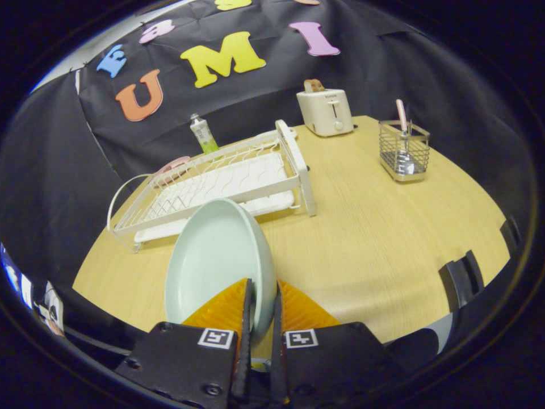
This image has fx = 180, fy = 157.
[INFO] pixel [388, 216] vs pixel [386, 95] farther: pixel [386, 95]
[INFO] distance camera to the table at [379, 244]: 0.22 m
